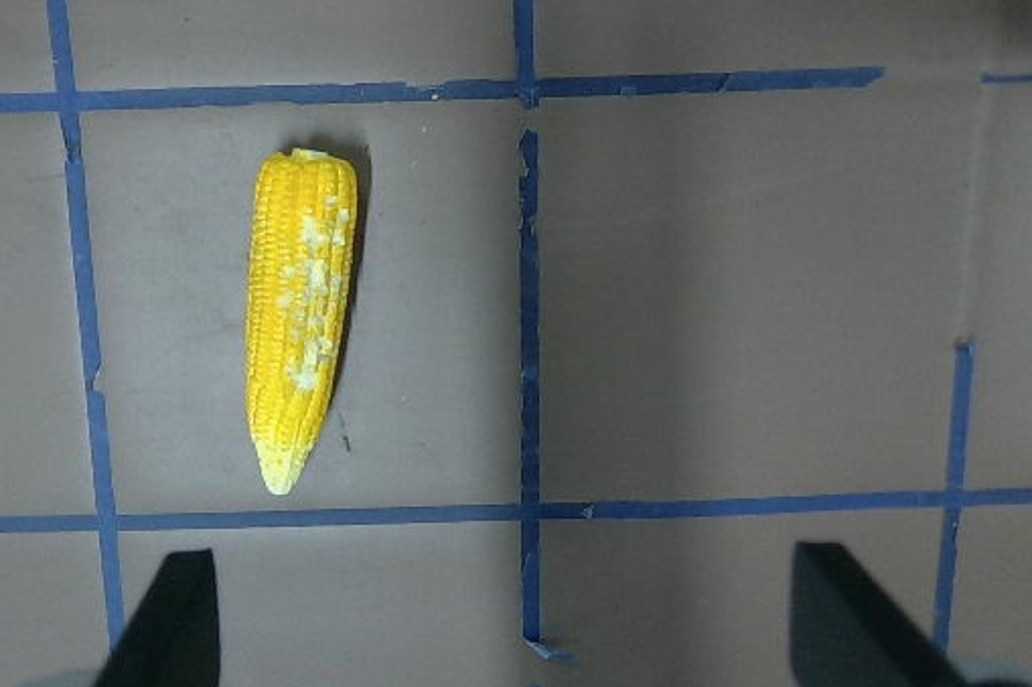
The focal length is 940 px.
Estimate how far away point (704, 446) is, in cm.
52.9
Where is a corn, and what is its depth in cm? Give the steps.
Pixel: (303, 234)
Edge pixels: (279, 494), (310, 150)
Span in pixels = √((310 - 279)² + (494 - 150)²) = 345 px
Physical span ≈ 18.4 cm
Depth = focal length · physical span / span in pixels = 940 · 18.4 / 345 = 50.1 cm
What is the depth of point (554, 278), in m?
0.510
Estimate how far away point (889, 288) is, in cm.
51.1
